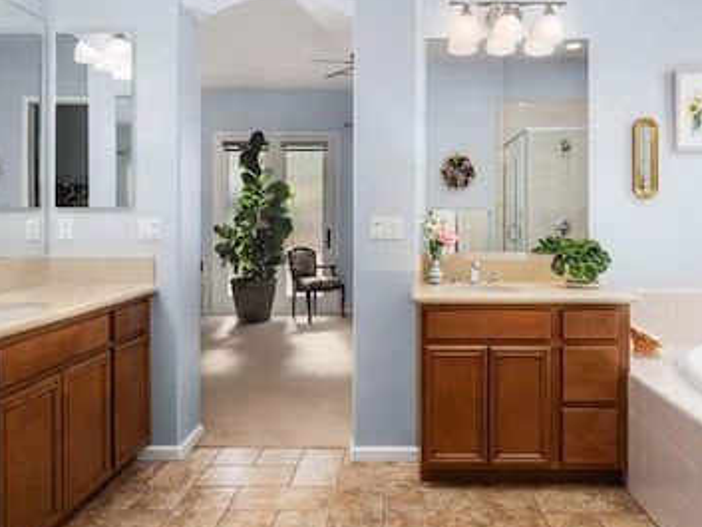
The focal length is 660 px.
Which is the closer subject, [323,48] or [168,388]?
[168,388]

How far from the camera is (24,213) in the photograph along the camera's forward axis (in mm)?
3239

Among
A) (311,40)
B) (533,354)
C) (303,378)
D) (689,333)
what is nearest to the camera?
(533,354)

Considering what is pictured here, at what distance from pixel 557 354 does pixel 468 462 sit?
613 millimetres

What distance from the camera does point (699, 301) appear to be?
340 cm

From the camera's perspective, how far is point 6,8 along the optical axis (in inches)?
119

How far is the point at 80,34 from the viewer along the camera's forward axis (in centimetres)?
331

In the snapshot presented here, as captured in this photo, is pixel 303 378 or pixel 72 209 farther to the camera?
pixel 303 378

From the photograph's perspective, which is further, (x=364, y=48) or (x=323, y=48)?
(x=323, y=48)

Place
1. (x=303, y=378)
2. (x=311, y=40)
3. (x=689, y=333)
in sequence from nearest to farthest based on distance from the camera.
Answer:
(x=689, y=333), (x=303, y=378), (x=311, y=40)

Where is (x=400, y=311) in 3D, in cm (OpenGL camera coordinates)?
(25, -23, -330)

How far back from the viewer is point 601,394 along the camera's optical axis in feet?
9.41

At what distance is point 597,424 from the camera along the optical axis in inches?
113

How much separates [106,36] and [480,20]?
6.24 feet

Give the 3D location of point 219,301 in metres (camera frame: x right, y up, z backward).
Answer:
(-1.53, -0.43, -8.10)

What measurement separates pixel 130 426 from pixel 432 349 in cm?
141

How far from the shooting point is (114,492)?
120 inches

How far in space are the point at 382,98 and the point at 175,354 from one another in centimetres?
162

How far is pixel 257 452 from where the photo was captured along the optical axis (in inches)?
137

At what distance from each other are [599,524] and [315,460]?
4.48 feet

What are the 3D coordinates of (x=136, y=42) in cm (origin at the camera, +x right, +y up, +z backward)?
(-105, 110, -332)

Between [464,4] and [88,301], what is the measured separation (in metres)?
2.33

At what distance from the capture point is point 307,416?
13.2ft
